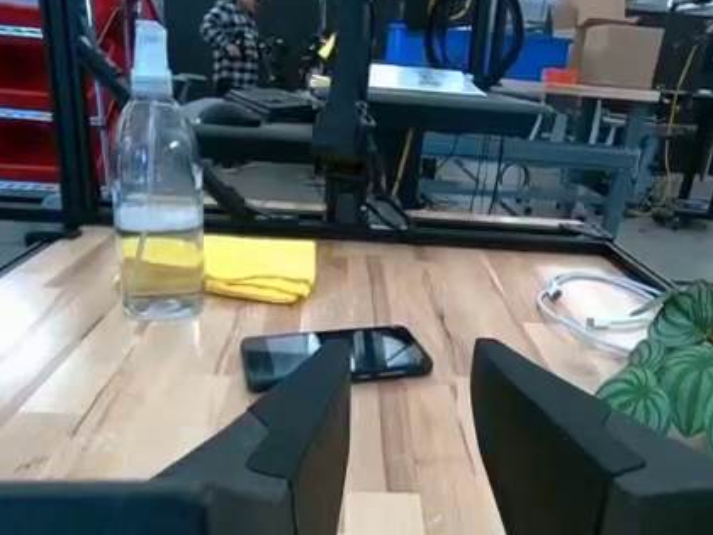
### Find the cloth. Give the pixel, then the depth in meters.
<258, 269>, 0.61 m

### Work out how far the point at <347, 282> is from the camera's viewpoint. (in meters) Roughly is fine.
0.61 m

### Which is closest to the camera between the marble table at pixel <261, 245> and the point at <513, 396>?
marble table not visible

